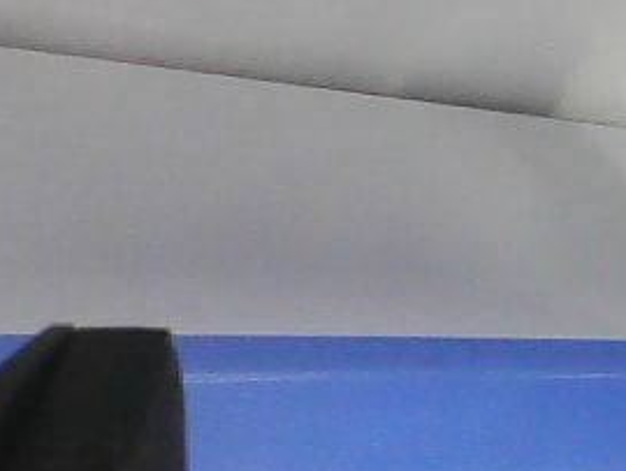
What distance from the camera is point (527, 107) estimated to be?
0.517 m

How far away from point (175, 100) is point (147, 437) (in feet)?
1.109

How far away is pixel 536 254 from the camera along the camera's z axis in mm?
418

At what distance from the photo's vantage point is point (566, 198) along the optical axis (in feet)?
1.511

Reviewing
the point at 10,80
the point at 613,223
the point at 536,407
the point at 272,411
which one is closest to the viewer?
the point at 272,411

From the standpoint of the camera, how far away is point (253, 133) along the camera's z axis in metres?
0.425

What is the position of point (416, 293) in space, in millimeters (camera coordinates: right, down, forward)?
(34, 19, 376)

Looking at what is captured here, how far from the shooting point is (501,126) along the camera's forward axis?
1.618 ft

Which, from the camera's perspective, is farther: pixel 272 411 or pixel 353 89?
pixel 353 89

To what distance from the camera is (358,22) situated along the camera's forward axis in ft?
1.514

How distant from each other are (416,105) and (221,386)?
234mm

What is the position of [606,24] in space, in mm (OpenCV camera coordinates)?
(132, -95, 499)

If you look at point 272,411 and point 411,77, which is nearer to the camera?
point 272,411

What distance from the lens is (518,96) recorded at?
0.510m

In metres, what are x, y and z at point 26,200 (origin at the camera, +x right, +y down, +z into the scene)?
(-0.085, -0.011, 0.355)

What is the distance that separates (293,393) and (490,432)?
0.061 meters

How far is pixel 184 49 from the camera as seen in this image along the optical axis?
44.7 centimetres

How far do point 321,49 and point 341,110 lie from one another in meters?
0.028

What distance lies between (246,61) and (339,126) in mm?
47

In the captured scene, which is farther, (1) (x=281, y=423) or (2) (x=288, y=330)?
(2) (x=288, y=330)

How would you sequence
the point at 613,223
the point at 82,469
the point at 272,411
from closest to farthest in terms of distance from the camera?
the point at 82,469
the point at 272,411
the point at 613,223

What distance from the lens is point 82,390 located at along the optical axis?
9.9 cm

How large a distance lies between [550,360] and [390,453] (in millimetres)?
53
